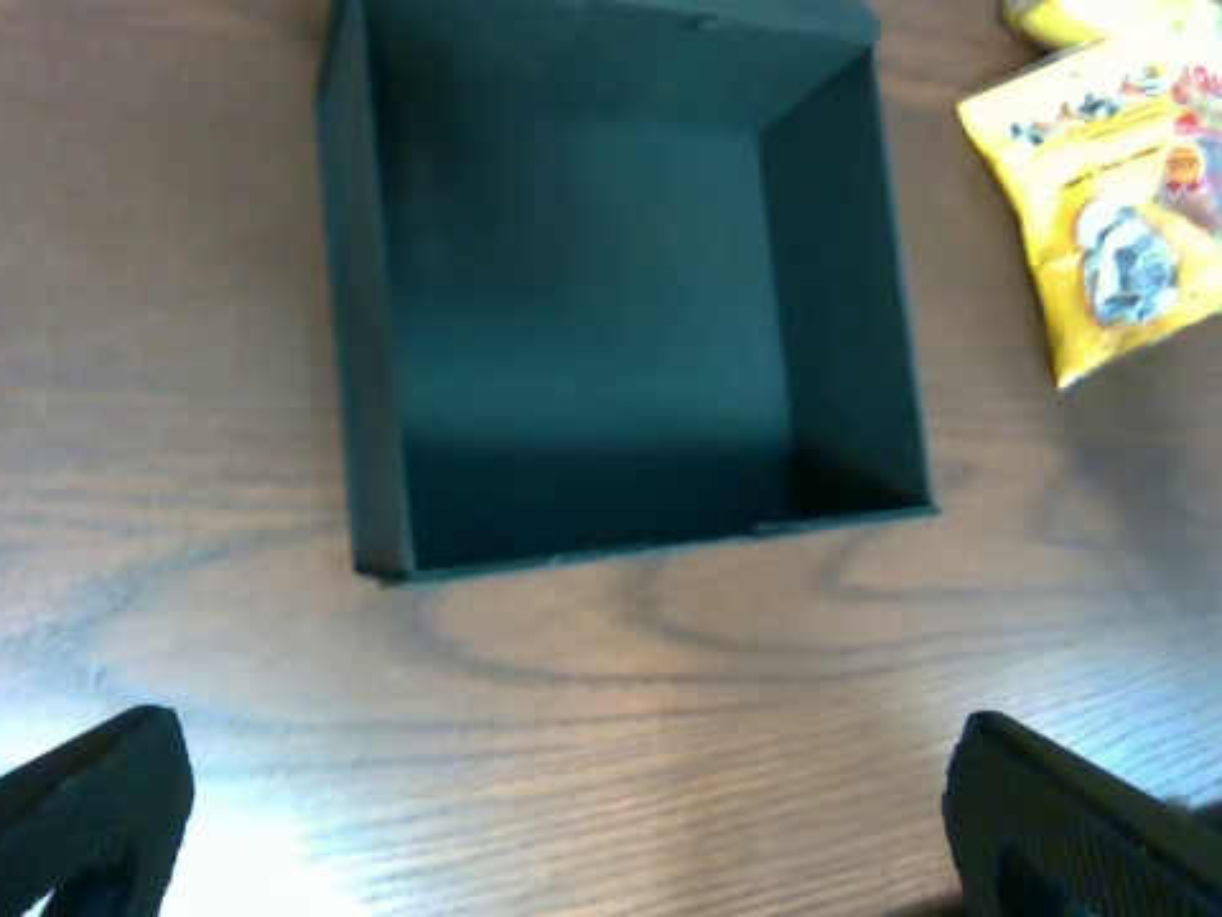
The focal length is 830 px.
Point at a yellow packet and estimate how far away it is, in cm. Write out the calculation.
Position in the image: (1073, 128)
Opposite edges: (1066, 57), (1166, 335)
Span in the image = √((1166 − 1066)² + (335 − 57)²) = 295 px
True span ≈ 15.3 cm
Depth = focal length × true span / span in the image = 830 × 15.3 / 295 = 43.0 cm
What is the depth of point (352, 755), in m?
0.295
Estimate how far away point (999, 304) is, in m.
0.430
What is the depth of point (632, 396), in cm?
34.8
